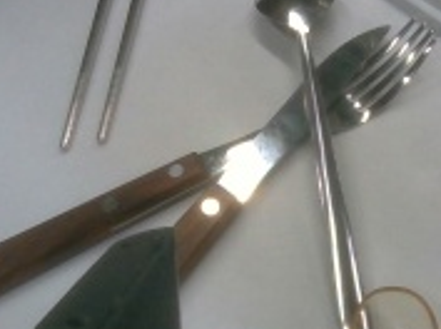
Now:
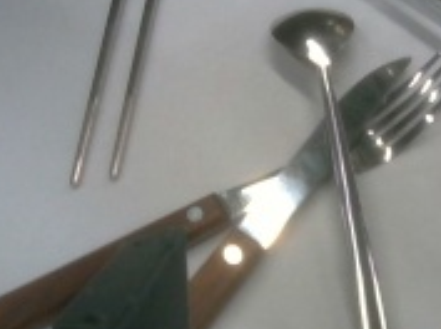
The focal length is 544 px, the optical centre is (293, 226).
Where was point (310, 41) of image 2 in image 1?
[291, 11]
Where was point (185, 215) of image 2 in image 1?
[166, 172]
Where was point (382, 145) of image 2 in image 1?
[359, 108]
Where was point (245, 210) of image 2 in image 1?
[224, 168]
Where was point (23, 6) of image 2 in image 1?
out of view
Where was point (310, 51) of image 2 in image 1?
[290, 20]
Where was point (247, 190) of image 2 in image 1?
[227, 151]
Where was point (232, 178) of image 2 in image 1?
[213, 140]
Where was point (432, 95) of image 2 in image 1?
[408, 58]
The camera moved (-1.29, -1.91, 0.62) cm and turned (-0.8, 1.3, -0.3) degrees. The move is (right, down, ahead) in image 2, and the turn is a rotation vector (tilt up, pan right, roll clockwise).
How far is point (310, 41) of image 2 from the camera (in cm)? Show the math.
In image 1: (291, 11)
Lens distortion: small
Corrected for the turn = (291, 11) rotated by (0.8, -1.3, 0.3) degrees = (280, 2)
Parallax in y = 2 - 41 = -39 px
Pixels from centre = 2 - 226 = -224 px
Depth = (focal length * move down - pixels from centre * move ahead) / parallax = (544 * (-1.91) - (-224) * 0.62) / (-39) = (-1039.04 - (-138.88)) / (-39) = -900.16 / (-39) = 23.1 cm
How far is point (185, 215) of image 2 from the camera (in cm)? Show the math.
In image 1: (166, 172)
Lens distortion: small
Corrected for the turn = (166, 172) rotated by (0.8, -1.3, 0.3) degrees = (153, 163)
Parallax in y = 163 - 215 = -52 px
Pixels from centre = 163 - 226 = -63 px
Depth = (focal length * move down - pixels from centre * move ahead) / parallax = (544 * (-1.91) - (-63) * 0.62) / (-52) = (-1039.04 - (-39.06)) / (-52) = -999.98 / (-52) = 19.2 cm
